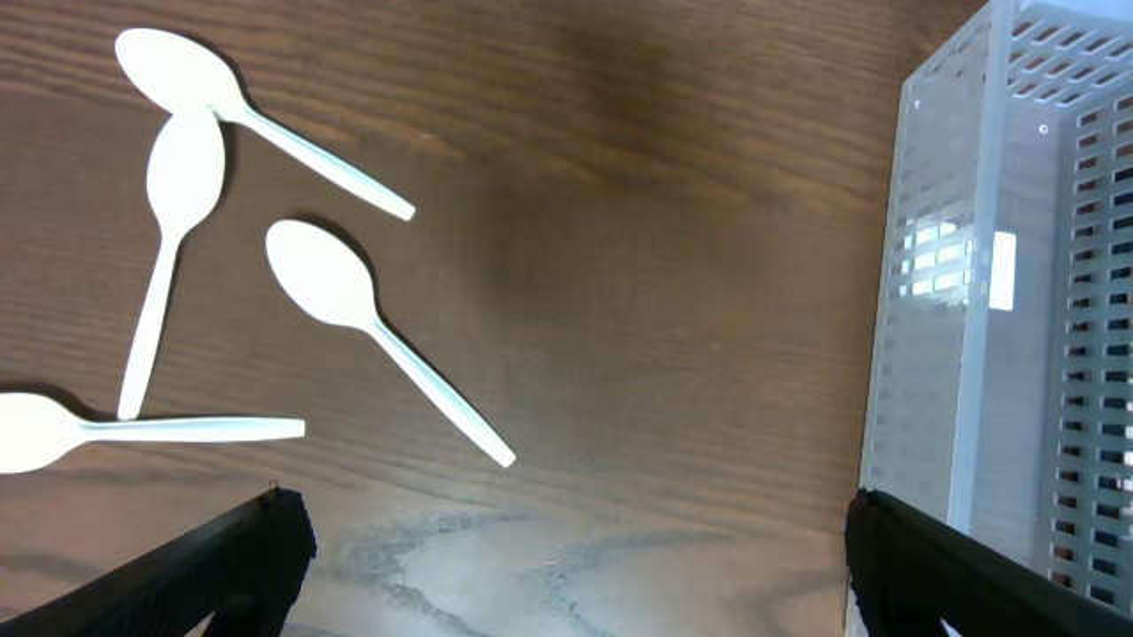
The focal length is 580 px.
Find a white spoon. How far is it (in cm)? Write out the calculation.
Position in the image: (321, 271)
Edges: (270, 228), (483, 418)
Apparent size = sqrt((483 - 270)^2 + (418 - 228)^2) = 285 px
Real size: about 14.7 cm
Depth = focal length * real size / apparent size = 580 * 14.7 / 285 = 29.9 cm
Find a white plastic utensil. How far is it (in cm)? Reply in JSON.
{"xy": [45, 430], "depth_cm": 27.8}
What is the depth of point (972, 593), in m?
0.07
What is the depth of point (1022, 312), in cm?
32.5
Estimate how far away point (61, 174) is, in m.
0.29
